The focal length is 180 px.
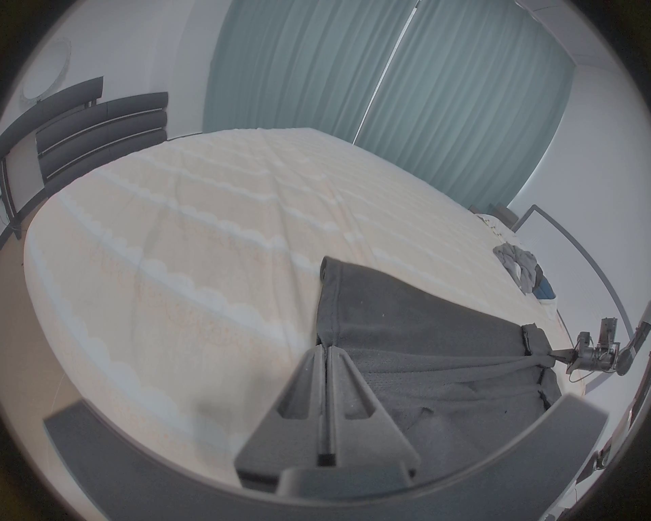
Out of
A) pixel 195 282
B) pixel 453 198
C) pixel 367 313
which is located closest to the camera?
pixel 195 282

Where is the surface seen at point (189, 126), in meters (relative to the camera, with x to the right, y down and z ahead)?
(-1.575, -1.567, 1.411)

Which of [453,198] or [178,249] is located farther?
[453,198]

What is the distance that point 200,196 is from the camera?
181 mm

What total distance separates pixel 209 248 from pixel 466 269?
441mm

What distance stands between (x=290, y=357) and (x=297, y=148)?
53.0 cm

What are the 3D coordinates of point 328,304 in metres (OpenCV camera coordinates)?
(0.003, 0.035, 0.138)

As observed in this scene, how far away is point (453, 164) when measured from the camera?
1219mm

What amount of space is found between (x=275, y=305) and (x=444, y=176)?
1.809 meters

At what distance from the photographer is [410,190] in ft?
1.955

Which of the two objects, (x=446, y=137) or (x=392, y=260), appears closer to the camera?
(x=392, y=260)

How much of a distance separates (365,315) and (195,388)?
0.131m

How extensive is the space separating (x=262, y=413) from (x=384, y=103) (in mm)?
1738

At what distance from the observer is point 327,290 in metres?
0.149

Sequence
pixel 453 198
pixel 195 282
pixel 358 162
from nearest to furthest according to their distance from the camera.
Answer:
pixel 195 282 → pixel 358 162 → pixel 453 198

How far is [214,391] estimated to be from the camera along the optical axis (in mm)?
76

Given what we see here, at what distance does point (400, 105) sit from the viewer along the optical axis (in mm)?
1041

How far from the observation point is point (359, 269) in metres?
0.176

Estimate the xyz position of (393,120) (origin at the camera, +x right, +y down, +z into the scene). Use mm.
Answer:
(563, -1133, 1132)

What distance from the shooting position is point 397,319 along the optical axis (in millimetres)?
150

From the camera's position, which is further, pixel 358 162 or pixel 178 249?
pixel 358 162

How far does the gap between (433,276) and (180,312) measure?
300 mm

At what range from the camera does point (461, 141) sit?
3.520 feet
